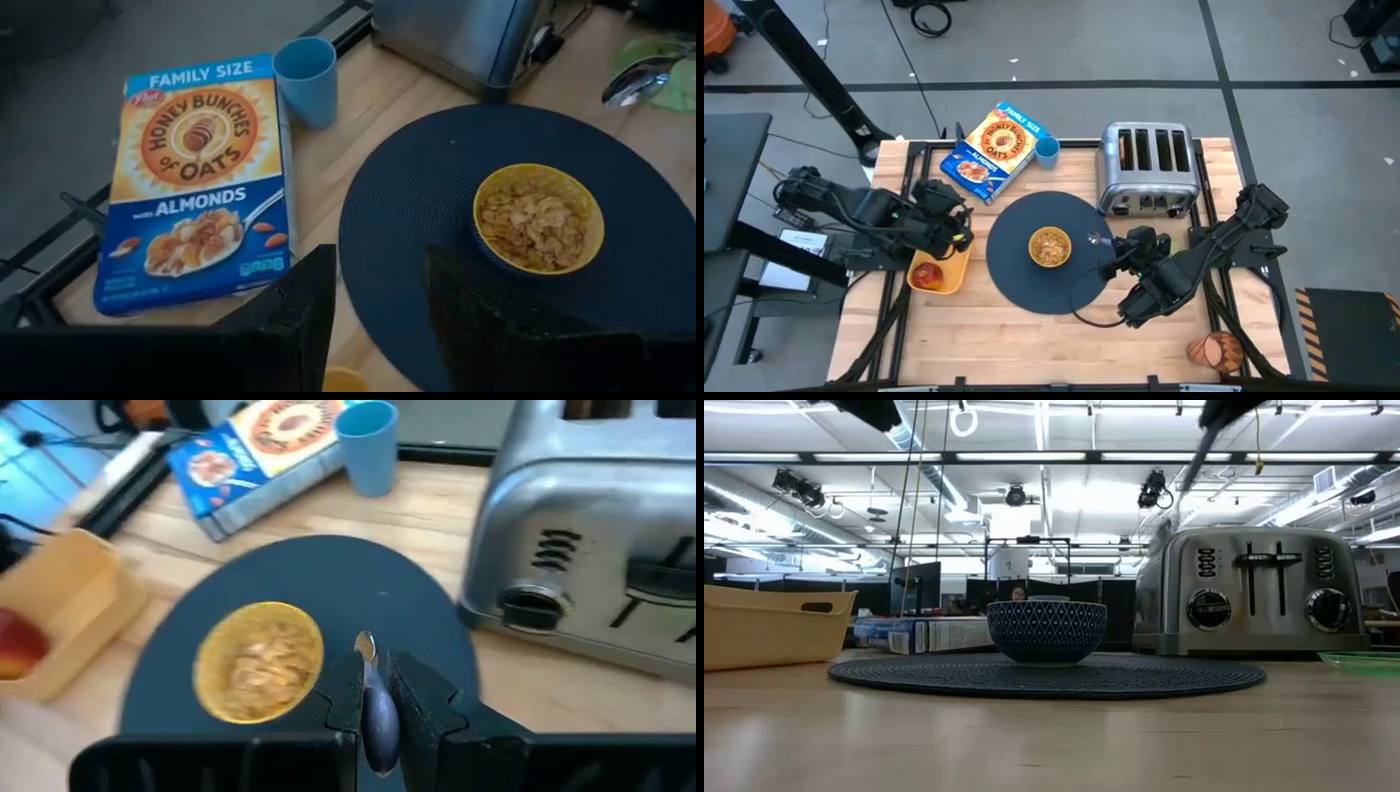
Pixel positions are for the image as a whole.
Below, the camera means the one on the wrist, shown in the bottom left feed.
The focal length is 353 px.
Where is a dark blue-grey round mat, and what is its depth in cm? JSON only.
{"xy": [425, 618], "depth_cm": 37.0}
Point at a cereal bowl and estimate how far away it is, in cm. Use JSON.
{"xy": [259, 661], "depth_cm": 32.3}
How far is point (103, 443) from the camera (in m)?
2.772
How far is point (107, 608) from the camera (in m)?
0.420
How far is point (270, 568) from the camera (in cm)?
45.9
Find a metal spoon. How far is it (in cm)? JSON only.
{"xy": [376, 705], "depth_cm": 8.7}
